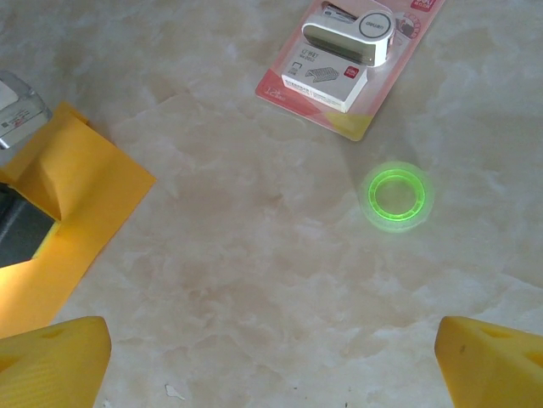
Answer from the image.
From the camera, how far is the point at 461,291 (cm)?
approximately 20.4 centimetres

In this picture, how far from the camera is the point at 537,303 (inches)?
approximately 7.6 inches

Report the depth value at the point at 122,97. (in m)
approximately 0.309 metres

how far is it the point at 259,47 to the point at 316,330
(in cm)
approximately 23.1 centimetres

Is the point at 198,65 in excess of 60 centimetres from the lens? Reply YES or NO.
NO

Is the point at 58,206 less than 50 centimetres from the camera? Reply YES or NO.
YES

